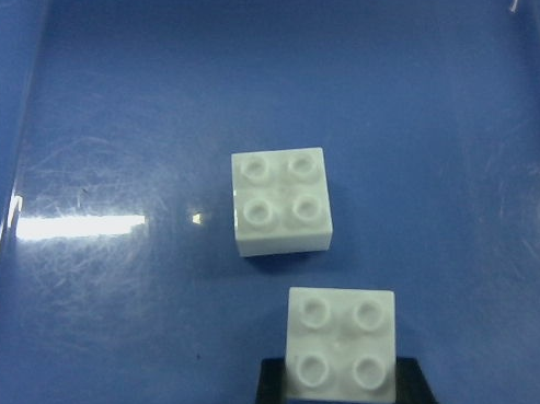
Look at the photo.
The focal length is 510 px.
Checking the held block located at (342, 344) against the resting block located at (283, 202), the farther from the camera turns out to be the resting block.
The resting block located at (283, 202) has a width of 31 millimeters.
